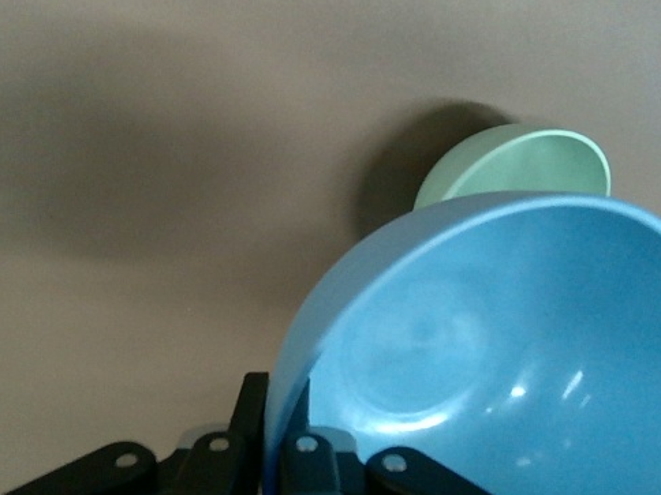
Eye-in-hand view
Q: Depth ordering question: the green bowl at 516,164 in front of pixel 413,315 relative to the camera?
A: no
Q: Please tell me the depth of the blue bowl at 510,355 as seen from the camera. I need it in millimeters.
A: around 206 millimeters
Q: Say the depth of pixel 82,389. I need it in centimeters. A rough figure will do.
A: around 38 centimeters
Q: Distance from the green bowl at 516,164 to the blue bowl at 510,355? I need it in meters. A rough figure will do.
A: around 0.17 meters
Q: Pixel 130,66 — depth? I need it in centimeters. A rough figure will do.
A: around 26 centimeters
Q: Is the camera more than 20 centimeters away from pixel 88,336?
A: yes
